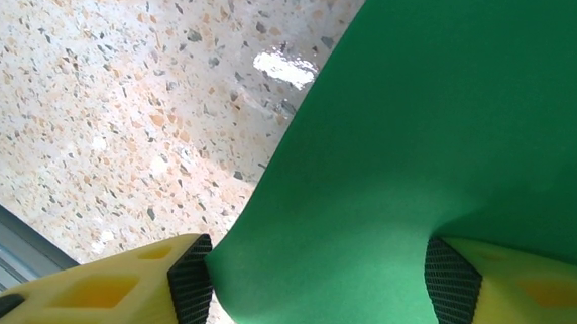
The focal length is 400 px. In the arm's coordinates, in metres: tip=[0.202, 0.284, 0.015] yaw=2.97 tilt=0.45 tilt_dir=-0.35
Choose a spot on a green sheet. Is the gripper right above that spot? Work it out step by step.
Green sheet: at (469, 111)
Where the gripper would land: (323, 252)
Error right in the picture: about 0.027 m
Error up in the picture: about 0.038 m
Picture right, in the arm's axes = (cos(yaw), sin(yaw)) = (cos(2.97), sin(2.97)) = (-0.985, 0.171)
Picture up, in the arm's axes = (-sin(yaw), cos(yaw)) = (-0.171, -0.985)
Move = error right * picture right + error up * picture up = 0.027 * (-0.985, 0.171) + 0.038 * (-0.171, -0.985) = (-0.033, -0.033) m
New position = tip + move = (0.202, 0.284) + (-0.033, -0.033) = (0.169, 0.251) m
Distance to move = sqrt((-0.033)^2 + (-0.033)^2) = 0.047 m
Lined up (within 0.02 m)? 0.047 >= 0.02, so no
